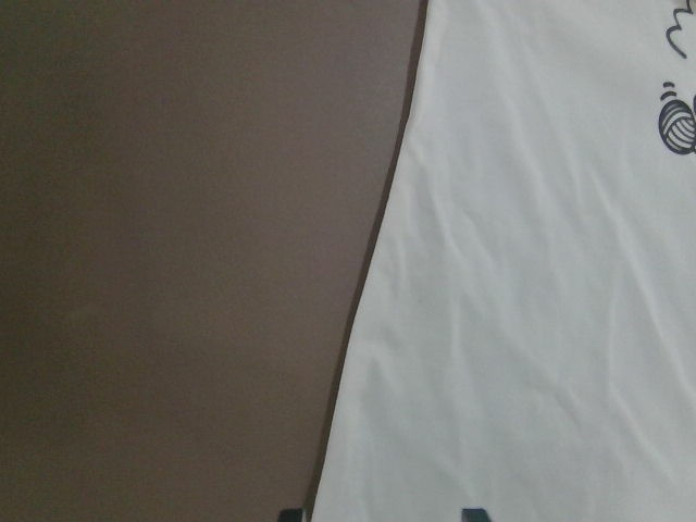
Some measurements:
range to the point at (561, 78) = 25.1 centimeters.
range to the point at (252, 51) = 19.7 centimeters.
range to the point at (23, 386) = 15.5 centimeters.
range to the point at (193, 24) = 19.0 centimeters.
range to the point at (184, 368) = 17.3 centimeters.
